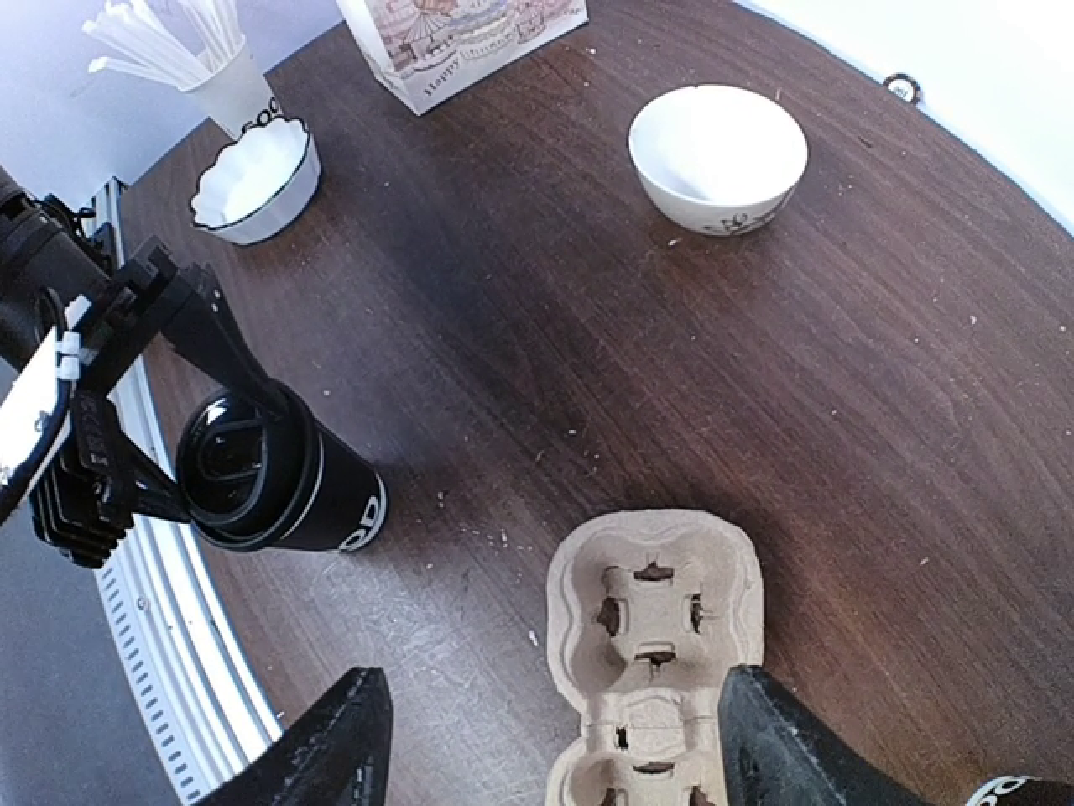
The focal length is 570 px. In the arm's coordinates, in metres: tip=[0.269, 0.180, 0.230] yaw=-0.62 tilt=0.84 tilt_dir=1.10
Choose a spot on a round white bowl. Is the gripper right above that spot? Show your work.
Round white bowl: at (717, 151)
Where the gripper would land: (622, 657)
Offset right in the picture ≈ 0.095 m
Offset up in the picture ≈ 0.326 m
Picture right, in the arm's axes = (cos(yaw), sin(yaw)) = (cos(-0.62), sin(-0.62)) = (0.814, -0.581)
Picture up, in the arm's axes = (-sin(yaw), cos(yaw)) = (0.581, 0.814)
Move = offset right · picture right + offset up · picture up = 0.095 · (0.814, -0.581) + 0.326 · (0.581, 0.814) = (0.267, 0.210) m
New position = tip + move = (0.269, 0.180) + (0.267, 0.210) = (0.536, 0.390) m
Distance to move = √(0.267² + 0.210²) = 0.340 m
Lined up (within 0.02 m)? 0.340 ≥ 0.02, so no
